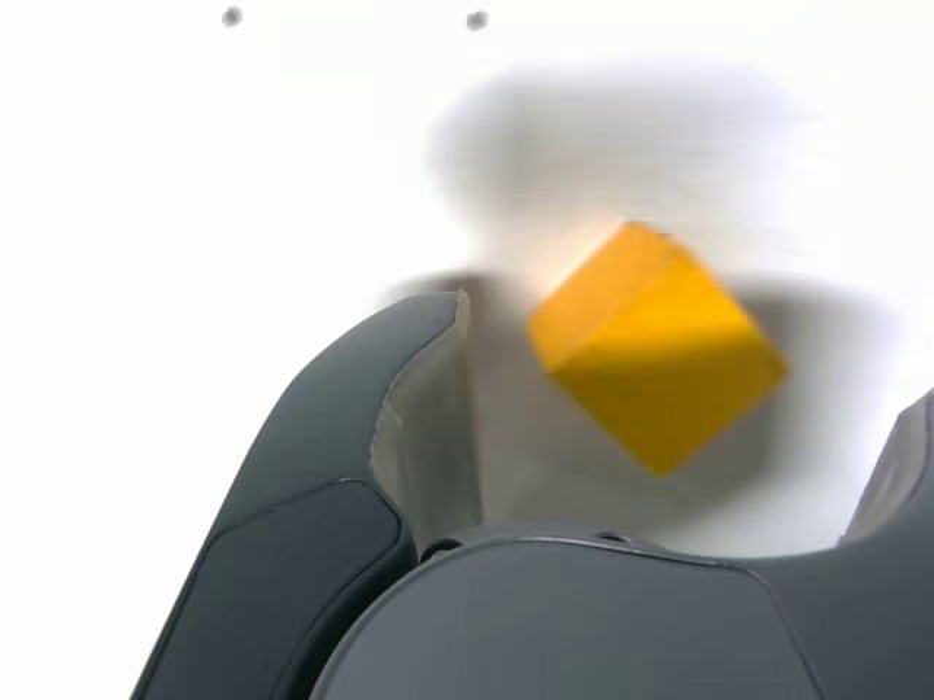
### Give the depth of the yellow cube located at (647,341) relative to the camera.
12.4 cm

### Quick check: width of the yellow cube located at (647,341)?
5.4 cm

